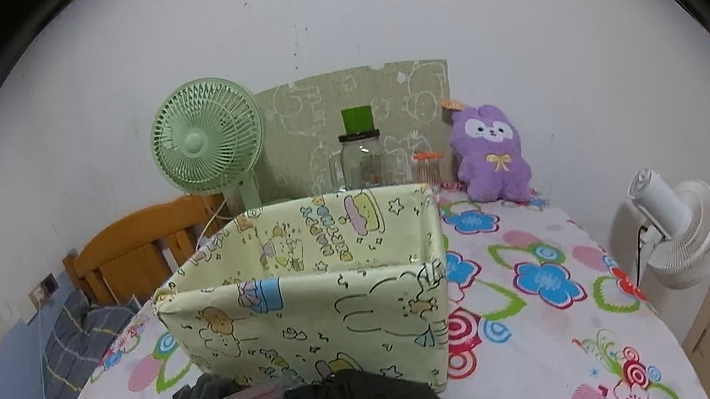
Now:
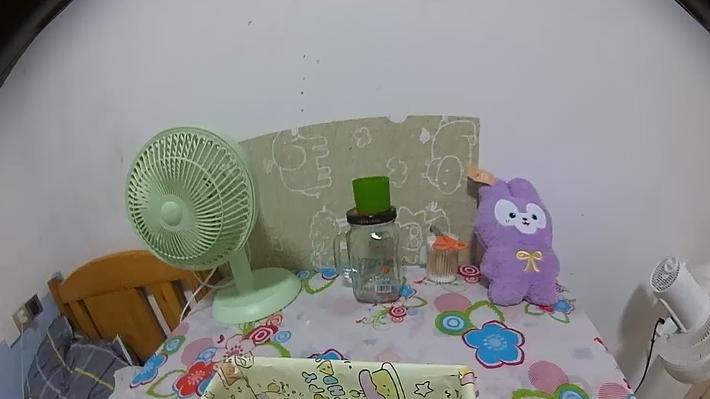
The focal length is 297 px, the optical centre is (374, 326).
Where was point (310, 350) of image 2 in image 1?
hidden
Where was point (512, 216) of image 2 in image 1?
[480, 129]
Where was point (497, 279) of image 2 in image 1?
[472, 180]
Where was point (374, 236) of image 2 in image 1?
[362, 149]
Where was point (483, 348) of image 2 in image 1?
[461, 224]
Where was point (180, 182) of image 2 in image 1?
[201, 118]
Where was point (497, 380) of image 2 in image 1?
[474, 240]
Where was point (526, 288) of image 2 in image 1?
[498, 185]
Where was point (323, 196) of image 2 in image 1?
[319, 135]
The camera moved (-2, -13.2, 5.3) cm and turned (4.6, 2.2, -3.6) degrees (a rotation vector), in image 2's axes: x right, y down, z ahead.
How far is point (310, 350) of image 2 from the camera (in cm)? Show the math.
Same point in image 1: hidden, so can't triangulate
Depth ≈ 38.1 cm
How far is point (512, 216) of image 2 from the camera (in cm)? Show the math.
Same point in image 1: (480, 129)
Lens distortion: too large to triangulate
Depth ≈ 39.8 cm
